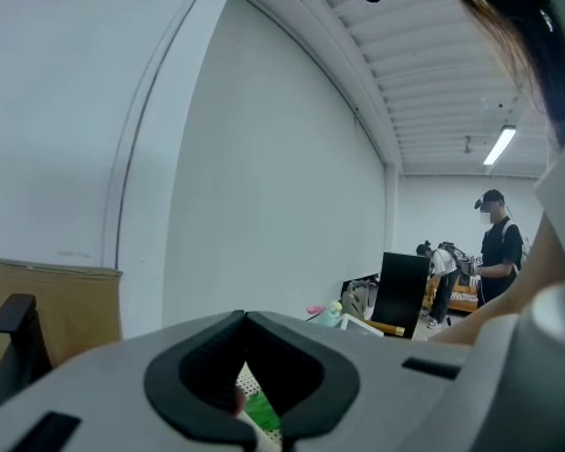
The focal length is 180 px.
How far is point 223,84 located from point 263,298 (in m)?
1.019

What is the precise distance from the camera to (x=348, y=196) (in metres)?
1.685

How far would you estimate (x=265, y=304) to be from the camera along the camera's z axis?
87.3cm

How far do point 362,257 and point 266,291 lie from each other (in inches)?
68.58

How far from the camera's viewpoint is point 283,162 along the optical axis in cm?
90.8

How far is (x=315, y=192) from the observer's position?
118.4 cm

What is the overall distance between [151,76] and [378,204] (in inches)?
127.79

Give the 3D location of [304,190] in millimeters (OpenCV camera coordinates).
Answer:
(134, -213, 1074)

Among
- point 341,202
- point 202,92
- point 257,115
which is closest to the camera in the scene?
point 202,92

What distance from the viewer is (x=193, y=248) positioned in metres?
0.552

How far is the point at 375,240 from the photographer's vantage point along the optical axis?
9.082ft

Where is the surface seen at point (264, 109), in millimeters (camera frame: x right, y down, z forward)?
(-70, -587, 788)

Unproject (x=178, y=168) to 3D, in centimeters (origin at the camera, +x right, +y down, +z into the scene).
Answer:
(-33.6, -19.3, 49.3)

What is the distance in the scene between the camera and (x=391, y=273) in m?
1.468

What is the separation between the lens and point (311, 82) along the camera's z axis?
1155 mm

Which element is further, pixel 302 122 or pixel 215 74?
pixel 302 122

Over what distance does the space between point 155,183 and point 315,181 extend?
1035 mm

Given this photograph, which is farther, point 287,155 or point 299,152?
point 299,152

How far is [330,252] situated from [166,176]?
133.3 centimetres

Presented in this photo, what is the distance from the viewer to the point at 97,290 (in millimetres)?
194

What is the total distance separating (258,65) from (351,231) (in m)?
1.621

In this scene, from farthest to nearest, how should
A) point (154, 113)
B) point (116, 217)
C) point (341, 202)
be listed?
1. point (341, 202)
2. point (154, 113)
3. point (116, 217)
